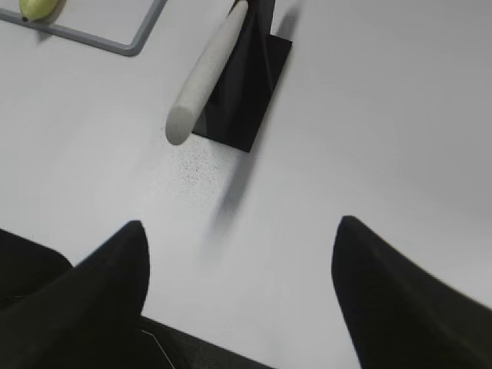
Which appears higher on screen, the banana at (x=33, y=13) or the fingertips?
the banana at (x=33, y=13)

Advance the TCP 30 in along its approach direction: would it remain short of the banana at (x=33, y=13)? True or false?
false

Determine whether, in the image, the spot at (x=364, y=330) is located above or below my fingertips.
below

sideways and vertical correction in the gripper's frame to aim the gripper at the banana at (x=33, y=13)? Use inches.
left by 8.8 in and up by 2.3 in

